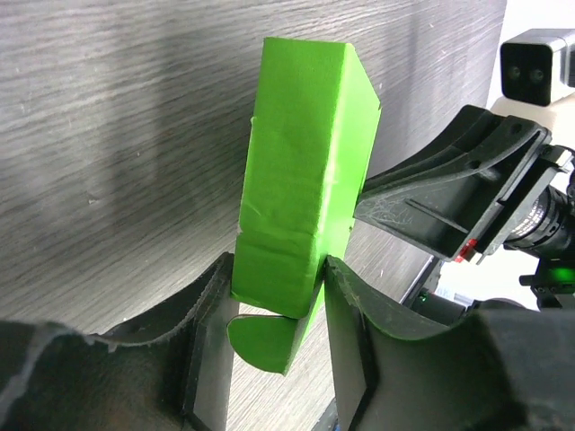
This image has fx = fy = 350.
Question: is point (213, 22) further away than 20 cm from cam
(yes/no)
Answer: no

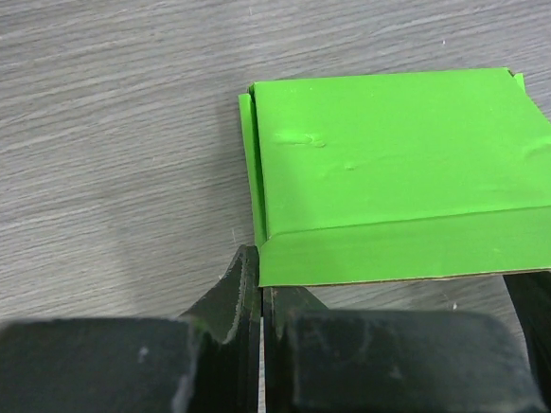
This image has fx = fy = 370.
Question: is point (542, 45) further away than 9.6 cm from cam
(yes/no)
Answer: yes

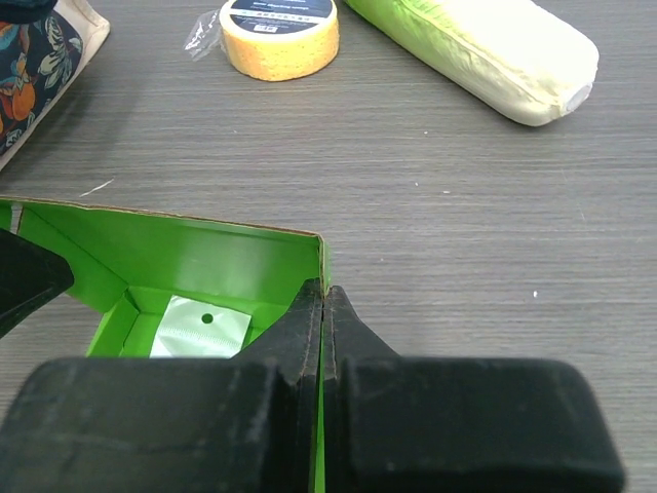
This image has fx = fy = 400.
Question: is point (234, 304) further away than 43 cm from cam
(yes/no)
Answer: no

